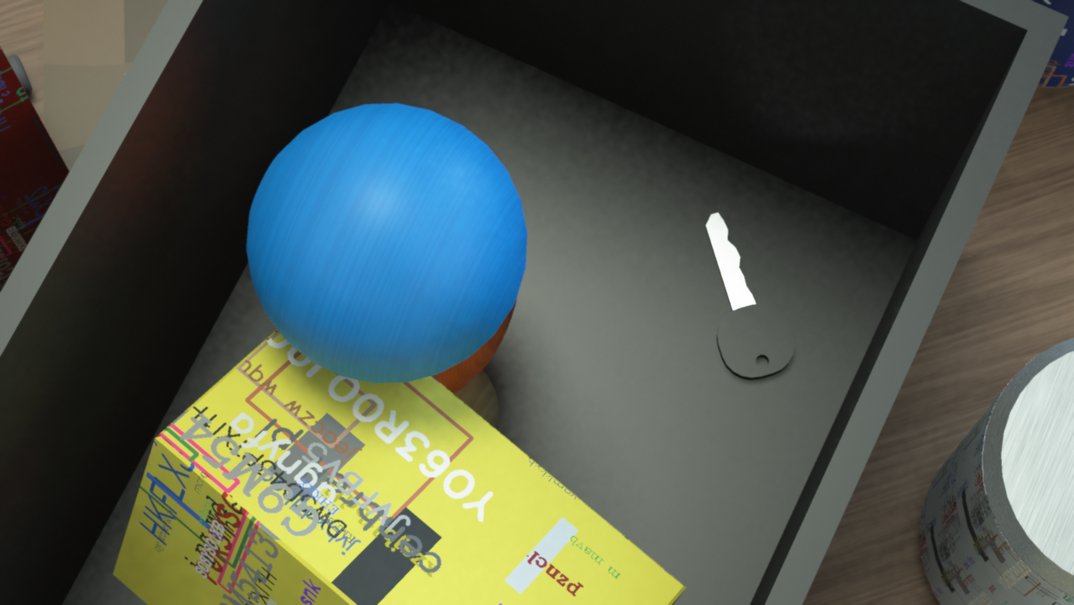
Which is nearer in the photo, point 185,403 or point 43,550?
point 43,550

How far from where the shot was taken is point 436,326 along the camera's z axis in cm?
54.8

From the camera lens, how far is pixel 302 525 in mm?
562

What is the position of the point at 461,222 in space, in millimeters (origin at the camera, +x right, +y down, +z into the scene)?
(-18, -19, 544)

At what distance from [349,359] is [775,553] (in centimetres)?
16.6

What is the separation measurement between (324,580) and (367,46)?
24.2 cm

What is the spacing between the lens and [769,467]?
0.71 m

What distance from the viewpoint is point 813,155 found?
705mm

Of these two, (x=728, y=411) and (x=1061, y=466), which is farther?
(x=728, y=411)

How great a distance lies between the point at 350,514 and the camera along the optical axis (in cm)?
56.7

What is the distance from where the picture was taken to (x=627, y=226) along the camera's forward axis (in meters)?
0.73

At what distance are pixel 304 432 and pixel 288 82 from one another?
141 mm

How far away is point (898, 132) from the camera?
0.66 metres

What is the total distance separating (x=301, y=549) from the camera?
558 mm

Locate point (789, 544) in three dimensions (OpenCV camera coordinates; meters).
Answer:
(0.061, 0.058, 0.563)

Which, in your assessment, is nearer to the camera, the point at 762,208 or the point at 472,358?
the point at 472,358

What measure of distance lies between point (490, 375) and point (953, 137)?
0.16 meters
